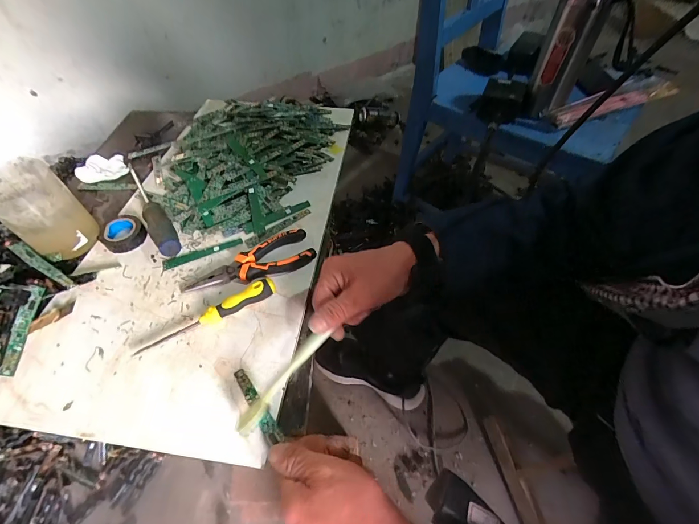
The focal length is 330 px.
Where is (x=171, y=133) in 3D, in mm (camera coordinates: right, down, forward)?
(-306, -221, 572)

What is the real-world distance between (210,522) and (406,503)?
14.63 inches

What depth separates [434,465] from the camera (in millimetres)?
655

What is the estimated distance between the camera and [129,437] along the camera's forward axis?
0.992ft

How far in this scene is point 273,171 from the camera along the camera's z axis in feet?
1.565

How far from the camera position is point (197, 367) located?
0.340 meters

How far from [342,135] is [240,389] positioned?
0.424 m

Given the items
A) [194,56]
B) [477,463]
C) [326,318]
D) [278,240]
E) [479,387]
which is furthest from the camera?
[194,56]

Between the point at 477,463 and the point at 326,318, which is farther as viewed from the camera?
the point at 477,463

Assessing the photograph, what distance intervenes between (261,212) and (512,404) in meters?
0.652

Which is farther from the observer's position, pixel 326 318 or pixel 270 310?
pixel 270 310

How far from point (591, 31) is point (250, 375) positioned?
0.671 metres

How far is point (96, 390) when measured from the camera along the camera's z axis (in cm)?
32.6

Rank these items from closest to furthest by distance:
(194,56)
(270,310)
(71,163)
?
(270,310)
(71,163)
(194,56)

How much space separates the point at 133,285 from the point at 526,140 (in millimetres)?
634

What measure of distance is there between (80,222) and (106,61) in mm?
924

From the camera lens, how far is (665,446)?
0.872 feet

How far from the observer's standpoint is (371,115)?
1098 mm

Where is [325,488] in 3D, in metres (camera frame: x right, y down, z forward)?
(-0.017, 0.163, 0.240)

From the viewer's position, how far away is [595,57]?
0.533 m

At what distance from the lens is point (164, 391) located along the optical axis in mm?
329

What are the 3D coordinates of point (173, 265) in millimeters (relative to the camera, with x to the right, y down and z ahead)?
(-220, 5, 415)

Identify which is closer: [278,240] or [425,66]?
[278,240]
